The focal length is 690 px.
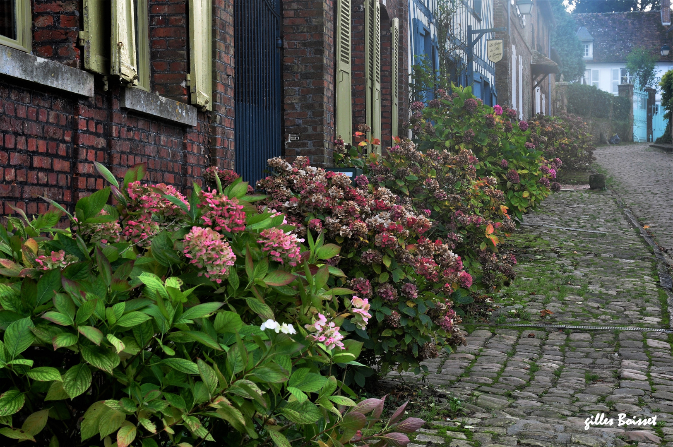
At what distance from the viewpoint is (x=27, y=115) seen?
327cm

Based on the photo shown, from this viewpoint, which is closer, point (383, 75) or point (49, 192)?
point (49, 192)

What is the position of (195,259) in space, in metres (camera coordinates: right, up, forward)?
(-0.38, -0.10, 1.83)

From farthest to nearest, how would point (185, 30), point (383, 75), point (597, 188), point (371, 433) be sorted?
point (597, 188), point (383, 75), point (185, 30), point (371, 433)

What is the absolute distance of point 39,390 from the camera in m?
1.65

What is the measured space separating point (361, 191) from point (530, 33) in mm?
29318

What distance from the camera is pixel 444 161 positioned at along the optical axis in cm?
666

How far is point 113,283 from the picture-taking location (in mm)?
1726

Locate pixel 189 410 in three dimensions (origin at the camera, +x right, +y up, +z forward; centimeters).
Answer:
(-35, -45, 165)

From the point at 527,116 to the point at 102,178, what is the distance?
27.0 meters

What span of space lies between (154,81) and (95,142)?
3.57ft

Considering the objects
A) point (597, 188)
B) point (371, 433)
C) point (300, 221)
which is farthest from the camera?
point (597, 188)

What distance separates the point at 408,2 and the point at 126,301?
33.8 ft

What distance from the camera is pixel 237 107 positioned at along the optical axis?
6.36 metres

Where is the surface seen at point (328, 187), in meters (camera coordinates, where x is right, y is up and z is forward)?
(-0.05, 0.21, 3.99)

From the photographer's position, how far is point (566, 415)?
4.10 meters

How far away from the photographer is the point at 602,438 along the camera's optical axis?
144 inches

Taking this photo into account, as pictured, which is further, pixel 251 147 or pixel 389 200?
pixel 251 147

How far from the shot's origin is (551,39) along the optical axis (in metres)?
42.4

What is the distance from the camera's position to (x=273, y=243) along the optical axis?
2.08 meters

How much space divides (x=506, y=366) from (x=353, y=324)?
2042 mm

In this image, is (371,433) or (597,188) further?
(597,188)

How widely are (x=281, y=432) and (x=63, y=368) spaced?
0.68 metres
